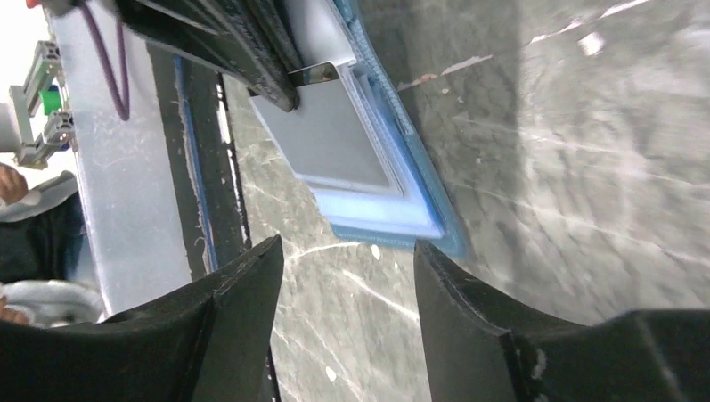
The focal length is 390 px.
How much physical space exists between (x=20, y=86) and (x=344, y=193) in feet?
3.257

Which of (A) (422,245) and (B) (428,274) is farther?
(A) (422,245)

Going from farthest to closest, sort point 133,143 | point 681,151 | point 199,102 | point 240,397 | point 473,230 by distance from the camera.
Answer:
point 133,143, point 199,102, point 473,230, point 681,151, point 240,397

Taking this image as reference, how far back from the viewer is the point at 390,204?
165 mm

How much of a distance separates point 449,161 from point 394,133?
5.6 centimetres

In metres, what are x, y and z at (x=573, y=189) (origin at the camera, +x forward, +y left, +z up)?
(0.148, -0.084, 0.004)

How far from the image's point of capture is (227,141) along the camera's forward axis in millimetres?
320

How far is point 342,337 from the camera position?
25.6 cm

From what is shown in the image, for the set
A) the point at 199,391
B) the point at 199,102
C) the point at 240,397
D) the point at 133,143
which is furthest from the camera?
the point at 133,143

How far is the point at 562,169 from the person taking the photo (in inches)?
5.87

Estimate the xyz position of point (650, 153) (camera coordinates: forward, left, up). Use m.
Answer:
(0.129, -0.101, 0.016)

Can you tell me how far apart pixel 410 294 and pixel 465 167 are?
0.077m

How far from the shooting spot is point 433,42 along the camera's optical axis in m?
0.179

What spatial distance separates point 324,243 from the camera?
254 mm

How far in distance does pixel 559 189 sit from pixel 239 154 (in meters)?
0.239

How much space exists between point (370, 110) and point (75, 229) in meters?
1.055

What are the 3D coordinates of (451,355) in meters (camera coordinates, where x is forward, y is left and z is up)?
(0.086, -0.021, -0.034)

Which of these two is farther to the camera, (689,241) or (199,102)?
(199,102)

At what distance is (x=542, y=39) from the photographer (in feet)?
0.483

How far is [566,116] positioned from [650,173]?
0.035 metres

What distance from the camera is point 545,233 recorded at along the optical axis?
0.157 m

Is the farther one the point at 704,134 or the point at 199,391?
the point at 704,134

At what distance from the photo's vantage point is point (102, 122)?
54.8 cm
